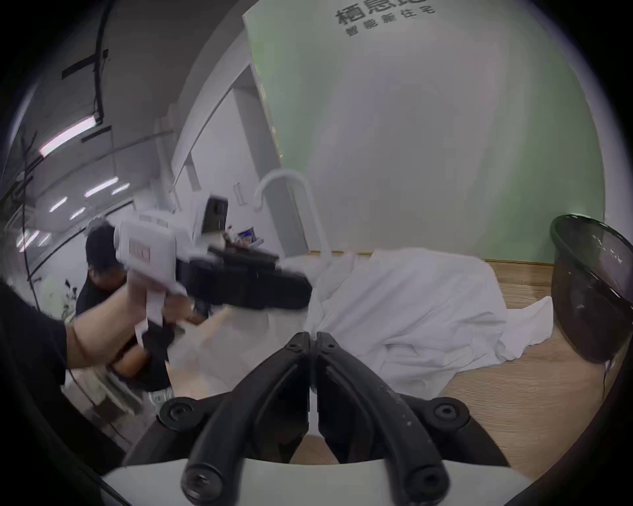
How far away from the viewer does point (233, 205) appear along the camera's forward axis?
229.0 cm

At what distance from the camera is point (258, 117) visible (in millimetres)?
1557

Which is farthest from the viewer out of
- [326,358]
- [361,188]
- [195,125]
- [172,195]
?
[172,195]

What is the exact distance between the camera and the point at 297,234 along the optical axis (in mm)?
2039

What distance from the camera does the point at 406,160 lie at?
0.43 m

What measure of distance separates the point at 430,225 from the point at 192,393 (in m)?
0.71

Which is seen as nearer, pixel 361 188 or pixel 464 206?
pixel 464 206

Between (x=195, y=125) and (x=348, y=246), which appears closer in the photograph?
(x=348, y=246)

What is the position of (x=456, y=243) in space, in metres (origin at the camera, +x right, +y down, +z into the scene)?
(0.391, -0.028, 0.431)

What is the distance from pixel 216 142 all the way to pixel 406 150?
2.44 m

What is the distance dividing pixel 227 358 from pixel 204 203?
35.3 cm

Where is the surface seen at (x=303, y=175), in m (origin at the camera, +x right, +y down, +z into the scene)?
(-0.049, -0.291, 0.659)

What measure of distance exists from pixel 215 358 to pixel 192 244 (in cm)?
34.8

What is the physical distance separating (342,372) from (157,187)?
683.8 centimetres

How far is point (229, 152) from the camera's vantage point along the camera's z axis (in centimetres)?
182.5

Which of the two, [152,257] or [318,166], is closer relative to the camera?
[152,257]

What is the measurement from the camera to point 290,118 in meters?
0.57

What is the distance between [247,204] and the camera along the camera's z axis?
2.05 m

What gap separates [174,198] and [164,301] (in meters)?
6.10

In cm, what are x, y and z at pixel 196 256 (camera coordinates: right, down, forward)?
(-9.7, 0.2, 13.2)

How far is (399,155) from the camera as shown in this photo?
43.4cm

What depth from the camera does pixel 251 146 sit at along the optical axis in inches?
62.84

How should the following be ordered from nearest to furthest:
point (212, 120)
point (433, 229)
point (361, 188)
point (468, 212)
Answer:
point (468, 212)
point (433, 229)
point (361, 188)
point (212, 120)
